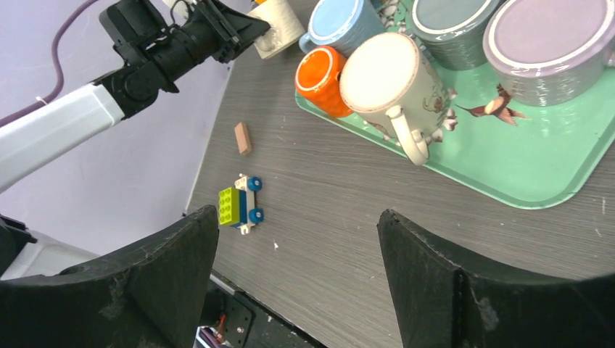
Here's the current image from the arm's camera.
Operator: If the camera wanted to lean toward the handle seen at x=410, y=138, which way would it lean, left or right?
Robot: right
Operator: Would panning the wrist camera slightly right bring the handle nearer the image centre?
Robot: yes
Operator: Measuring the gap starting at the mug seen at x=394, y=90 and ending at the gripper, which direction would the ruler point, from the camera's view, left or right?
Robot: left
